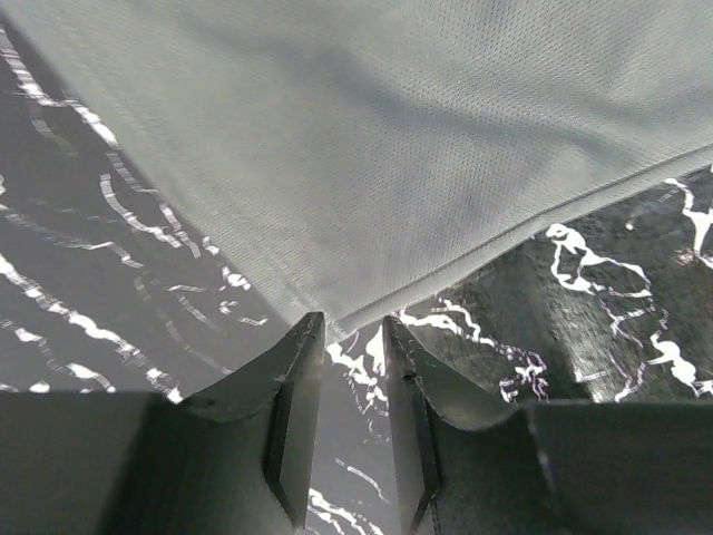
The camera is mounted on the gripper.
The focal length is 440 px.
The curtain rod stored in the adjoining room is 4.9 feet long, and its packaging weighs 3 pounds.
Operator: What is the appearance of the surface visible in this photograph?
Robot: Dark, marble-patterned surface with white veins
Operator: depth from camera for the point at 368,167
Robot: 16.1 centimeters.
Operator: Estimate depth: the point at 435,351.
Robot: 20.6 centimeters.
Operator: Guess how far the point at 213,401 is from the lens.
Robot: 7.2 centimeters.
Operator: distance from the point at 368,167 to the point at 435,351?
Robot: 9.4 centimeters.
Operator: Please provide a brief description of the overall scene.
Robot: A light grey piece of fabric with hemmed edges lies on a dark surface marked with white, marble-like veins. Two dark gripper fingers extend from the bottom of the view, with their tips near a corner of the fabric.
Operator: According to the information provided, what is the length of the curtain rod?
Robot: The curtain rod is 4.9 feet long.
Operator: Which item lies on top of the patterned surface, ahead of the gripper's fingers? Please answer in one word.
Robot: Cloth
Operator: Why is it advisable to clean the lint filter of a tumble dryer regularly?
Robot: Regular cleaning maintains good airflow, which helps the dryer work efficiently and reduces the risk of fire.
